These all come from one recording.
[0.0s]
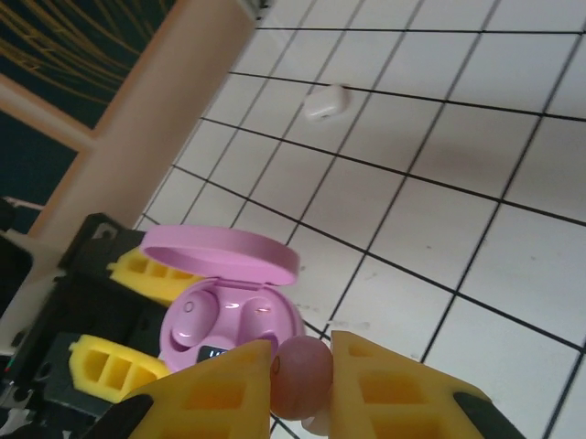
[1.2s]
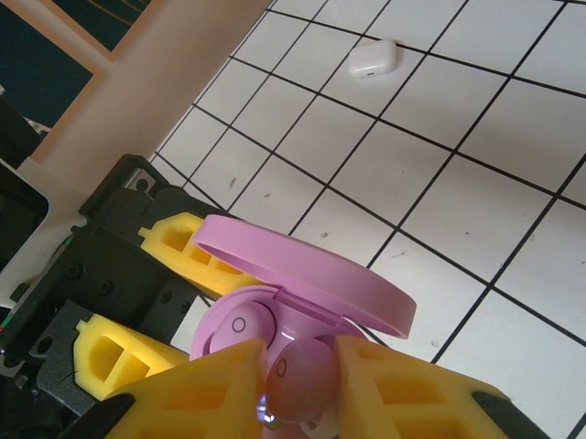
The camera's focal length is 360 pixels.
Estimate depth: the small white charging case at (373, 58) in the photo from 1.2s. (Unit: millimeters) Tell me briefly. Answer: The depth is 440 mm.
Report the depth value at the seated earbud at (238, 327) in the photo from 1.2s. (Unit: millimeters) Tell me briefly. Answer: The camera is 102 mm from the seated earbud at (238, 327) in the photo from 1.2s.
